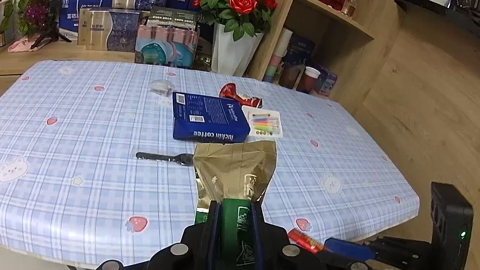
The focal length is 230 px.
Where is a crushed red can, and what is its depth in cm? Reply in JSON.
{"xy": [232, 93], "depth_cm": 52.6}
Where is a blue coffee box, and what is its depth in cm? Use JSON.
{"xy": [207, 121], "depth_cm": 41.8}
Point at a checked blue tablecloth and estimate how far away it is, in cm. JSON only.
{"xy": [69, 162], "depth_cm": 29.4}
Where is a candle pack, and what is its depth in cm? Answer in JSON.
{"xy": [264, 123], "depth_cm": 51.4}
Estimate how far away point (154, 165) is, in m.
0.351
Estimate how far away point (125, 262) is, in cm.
23.5
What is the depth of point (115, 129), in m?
0.385
